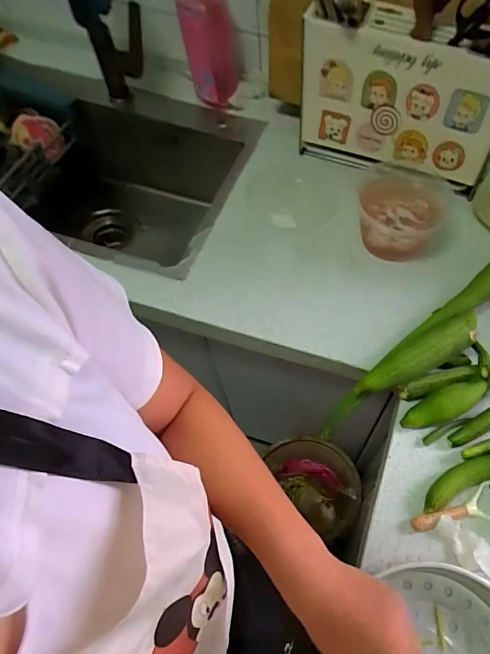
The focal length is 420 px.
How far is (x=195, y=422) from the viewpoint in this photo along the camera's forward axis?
37.7cm

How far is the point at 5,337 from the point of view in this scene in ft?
0.722

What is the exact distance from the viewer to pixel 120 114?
3.638 feet

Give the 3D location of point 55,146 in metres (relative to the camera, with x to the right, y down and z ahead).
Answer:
(-0.395, -0.370, 1.103)

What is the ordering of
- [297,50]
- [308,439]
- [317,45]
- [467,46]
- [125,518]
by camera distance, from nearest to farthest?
[125,518], [467,46], [317,45], [297,50], [308,439]

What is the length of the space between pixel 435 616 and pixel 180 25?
1.114 meters

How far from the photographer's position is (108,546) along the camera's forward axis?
0.239 m

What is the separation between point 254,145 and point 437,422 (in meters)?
0.708

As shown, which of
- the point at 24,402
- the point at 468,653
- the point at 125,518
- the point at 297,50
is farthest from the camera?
the point at 297,50

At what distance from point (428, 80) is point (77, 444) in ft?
2.534

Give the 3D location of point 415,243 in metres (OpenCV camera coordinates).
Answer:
(0.299, -0.139, 0.741)

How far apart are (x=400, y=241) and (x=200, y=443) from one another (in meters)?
0.535

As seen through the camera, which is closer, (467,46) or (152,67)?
(467,46)

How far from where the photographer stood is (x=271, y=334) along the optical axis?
2.364 feet

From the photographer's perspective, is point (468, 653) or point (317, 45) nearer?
point (468, 653)

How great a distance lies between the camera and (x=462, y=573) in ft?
1.420

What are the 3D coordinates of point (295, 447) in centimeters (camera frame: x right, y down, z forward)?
(14.1, 33.5, 111.6)

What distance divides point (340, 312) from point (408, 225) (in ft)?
0.637

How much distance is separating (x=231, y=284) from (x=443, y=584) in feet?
1.942

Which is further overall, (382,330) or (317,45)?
(317,45)

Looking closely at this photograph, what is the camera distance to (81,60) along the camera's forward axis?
3.776 feet

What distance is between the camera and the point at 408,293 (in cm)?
73.4

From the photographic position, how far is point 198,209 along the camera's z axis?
1.191 meters
